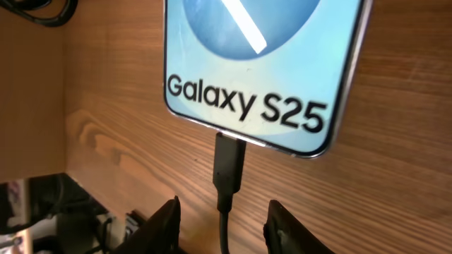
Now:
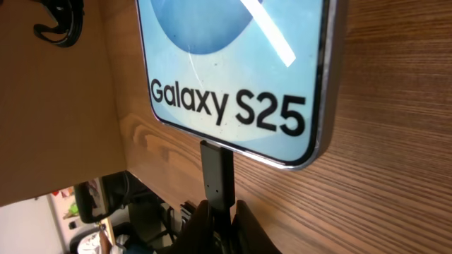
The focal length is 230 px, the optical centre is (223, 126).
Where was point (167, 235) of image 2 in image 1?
[100, 251]
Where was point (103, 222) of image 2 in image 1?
[20, 235]
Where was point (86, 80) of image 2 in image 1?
[32, 66]
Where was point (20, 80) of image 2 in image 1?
out of view
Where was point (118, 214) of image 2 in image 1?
[42, 225]
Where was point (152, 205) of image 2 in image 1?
[86, 217]
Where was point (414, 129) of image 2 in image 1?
[361, 150]
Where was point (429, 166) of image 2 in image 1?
[370, 183]
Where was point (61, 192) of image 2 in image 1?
out of view
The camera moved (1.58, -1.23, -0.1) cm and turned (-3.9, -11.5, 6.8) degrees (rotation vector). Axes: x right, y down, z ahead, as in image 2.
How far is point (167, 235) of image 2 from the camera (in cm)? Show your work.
In image 1: (100, 251)
Lens distortion: small
With the camera's turn undone = (100, 251) rotated by (3.9, 11.5, -6.8) degrees = (170, 233)
Parallax in x = 170 - 167 = 3 px, too small to triangulate
Depth by eye ≈ 267.5 cm
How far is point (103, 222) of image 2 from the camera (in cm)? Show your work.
In image 1: (20, 235)
Lens distortion: small
With the camera's turn undone = (20, 235) rotated by (3.9, 11.5, -6.8) degrees = (105, 221)
Parallax in x = 105 - 103 = 2 px, too small to triangulate
Depth by eye ≈ 206.4 cm
